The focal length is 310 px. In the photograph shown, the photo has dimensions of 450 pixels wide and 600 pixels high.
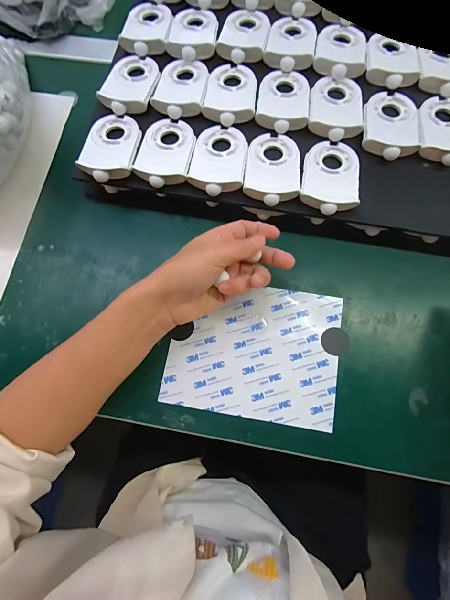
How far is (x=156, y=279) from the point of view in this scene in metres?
0.259

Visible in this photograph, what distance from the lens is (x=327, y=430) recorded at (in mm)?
296

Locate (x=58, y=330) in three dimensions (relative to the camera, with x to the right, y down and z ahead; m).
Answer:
(-0.181, 0.033, 0.332)

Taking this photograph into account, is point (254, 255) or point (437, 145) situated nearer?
point (254, 255)

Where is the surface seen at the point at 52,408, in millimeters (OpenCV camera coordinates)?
(-144, 90, 256)

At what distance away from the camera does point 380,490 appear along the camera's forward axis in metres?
1.116

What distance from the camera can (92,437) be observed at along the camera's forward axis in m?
0.560

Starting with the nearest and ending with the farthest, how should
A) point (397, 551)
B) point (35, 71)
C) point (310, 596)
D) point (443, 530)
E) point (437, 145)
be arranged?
point (310, 596) < point (437, 145) < point (35, 71) < point (443, 530) < point (397, 551)

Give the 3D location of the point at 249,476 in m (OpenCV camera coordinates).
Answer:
(0.037, 0.265, 0.458)

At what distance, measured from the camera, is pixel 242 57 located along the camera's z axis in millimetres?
368

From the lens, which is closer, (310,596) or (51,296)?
(310,596)

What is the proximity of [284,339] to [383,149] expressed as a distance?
0.753 feet

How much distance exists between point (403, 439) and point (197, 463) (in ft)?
0.957

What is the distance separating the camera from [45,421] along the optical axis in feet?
0.834

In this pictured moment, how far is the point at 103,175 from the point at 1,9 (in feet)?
1.037

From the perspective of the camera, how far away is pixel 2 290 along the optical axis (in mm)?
347

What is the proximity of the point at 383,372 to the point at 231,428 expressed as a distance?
0.533ft

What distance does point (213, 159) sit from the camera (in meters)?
0.335

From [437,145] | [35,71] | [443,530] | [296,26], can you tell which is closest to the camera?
[437,145]

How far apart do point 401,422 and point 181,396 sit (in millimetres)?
216

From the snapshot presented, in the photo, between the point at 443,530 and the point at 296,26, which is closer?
the point at 296,26

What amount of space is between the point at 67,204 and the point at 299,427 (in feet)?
1.214

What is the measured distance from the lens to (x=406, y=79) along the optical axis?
35.6 centimetres
